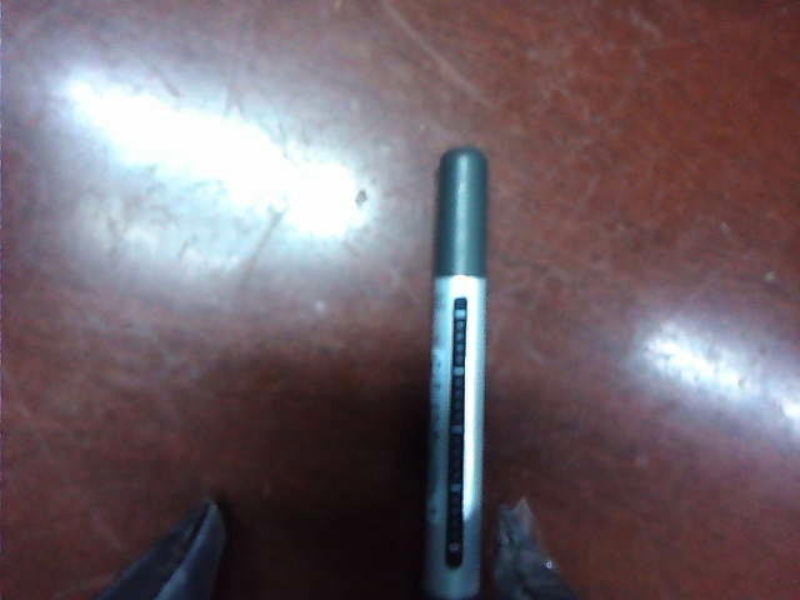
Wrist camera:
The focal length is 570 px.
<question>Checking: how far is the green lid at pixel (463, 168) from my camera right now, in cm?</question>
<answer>Maybe 10.2 cm.</answer>
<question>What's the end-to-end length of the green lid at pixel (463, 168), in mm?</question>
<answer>23 mm, roughly.</answer>
